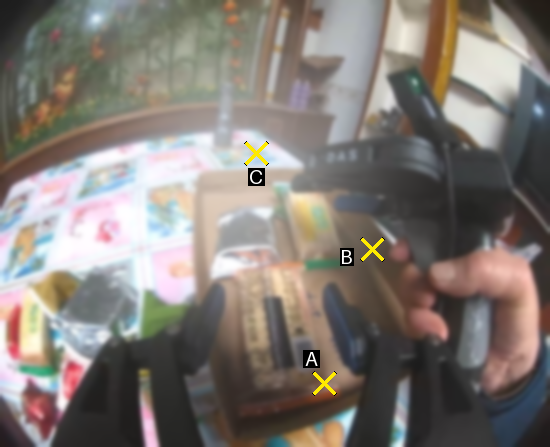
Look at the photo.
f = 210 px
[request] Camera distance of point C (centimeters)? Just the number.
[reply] 45.5
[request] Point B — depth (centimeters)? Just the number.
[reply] 24.7
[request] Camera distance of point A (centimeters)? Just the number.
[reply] 11.7
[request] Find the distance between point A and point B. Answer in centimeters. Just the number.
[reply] 17.9
